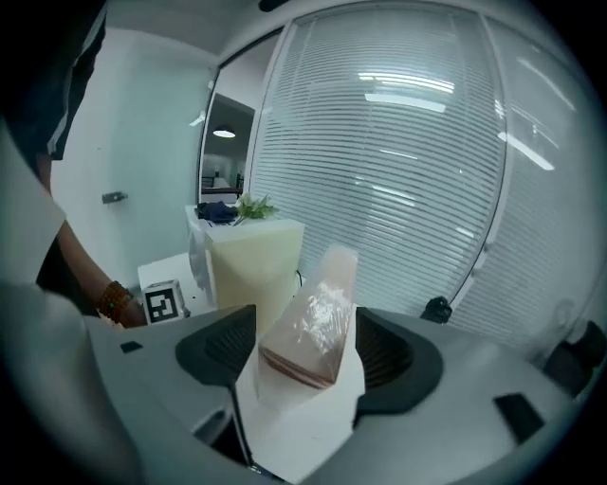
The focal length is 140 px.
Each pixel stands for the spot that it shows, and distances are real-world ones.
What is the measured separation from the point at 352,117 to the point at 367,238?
0.473 meters

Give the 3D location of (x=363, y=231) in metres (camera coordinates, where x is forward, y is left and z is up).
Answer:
(0.516, -0.224, 0.029)

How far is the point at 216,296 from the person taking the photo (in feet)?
0.764

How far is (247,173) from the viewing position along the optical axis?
2.424 feet

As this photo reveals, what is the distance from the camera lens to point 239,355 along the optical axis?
64mm

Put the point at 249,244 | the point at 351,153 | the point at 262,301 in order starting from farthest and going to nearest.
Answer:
the point at 351,153, the point at 262,301, the point at 249,244

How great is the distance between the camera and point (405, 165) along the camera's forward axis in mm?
391

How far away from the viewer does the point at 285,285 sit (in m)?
0.410

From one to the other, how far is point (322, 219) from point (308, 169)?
228 mm

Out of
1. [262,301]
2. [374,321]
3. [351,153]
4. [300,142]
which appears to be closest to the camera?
[374,321]

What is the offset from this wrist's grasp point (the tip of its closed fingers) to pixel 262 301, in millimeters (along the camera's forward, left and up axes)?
(232, 99, -106)

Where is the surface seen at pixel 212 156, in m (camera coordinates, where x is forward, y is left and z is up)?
(2.104, 1.635, 1.482)

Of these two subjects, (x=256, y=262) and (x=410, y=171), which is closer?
(x=256, y=262)

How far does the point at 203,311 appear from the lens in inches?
15.42

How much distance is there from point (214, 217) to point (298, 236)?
28.3cm

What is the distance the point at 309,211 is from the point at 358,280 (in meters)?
0.358

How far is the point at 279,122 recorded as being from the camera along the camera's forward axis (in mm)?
598

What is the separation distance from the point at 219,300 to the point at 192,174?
4.928 ft

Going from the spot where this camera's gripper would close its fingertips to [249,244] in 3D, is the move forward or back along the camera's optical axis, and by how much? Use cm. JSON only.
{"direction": "forward", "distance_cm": 14.9}

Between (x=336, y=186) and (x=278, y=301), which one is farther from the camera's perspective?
(x=336, y=186)

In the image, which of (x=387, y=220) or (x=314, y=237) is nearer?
(x=387, y=220)

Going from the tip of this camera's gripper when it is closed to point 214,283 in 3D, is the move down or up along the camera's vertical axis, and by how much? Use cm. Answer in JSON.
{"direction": "down", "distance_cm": 2.5}

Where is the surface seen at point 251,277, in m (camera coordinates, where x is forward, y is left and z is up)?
(0.284, 0.109, -0.079)

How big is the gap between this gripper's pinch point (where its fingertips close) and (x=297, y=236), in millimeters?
274

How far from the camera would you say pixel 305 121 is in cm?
53.5

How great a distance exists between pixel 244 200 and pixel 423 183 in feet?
2.134

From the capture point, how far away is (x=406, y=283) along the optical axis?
46.0 cm
